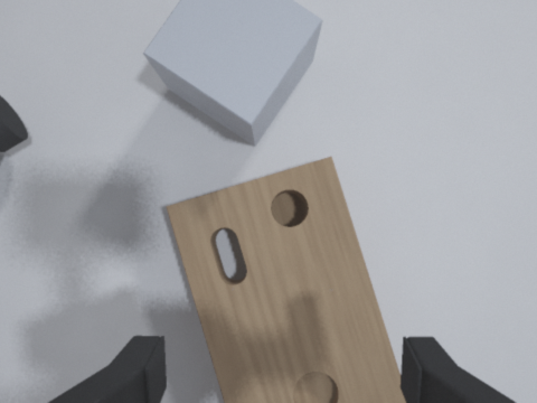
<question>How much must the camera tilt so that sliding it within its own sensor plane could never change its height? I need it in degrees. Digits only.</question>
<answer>3</answer>
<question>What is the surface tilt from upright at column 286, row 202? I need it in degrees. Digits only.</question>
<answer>90</answer>
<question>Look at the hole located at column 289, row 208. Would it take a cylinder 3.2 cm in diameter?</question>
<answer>no</answer>
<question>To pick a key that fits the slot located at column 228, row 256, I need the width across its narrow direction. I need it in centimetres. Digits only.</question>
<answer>1.4</answer>
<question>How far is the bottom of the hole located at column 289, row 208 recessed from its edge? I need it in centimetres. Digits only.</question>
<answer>2.4</answer>
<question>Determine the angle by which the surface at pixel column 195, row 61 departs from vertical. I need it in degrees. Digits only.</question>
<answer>90</answer>
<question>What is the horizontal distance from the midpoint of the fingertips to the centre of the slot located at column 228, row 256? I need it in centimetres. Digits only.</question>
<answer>3.9</answer>
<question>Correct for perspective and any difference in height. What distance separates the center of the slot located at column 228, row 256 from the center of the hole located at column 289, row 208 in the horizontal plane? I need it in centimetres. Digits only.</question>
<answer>4.0</answer>
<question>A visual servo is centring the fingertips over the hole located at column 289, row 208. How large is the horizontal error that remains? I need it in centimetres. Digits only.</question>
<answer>5.4</answer>
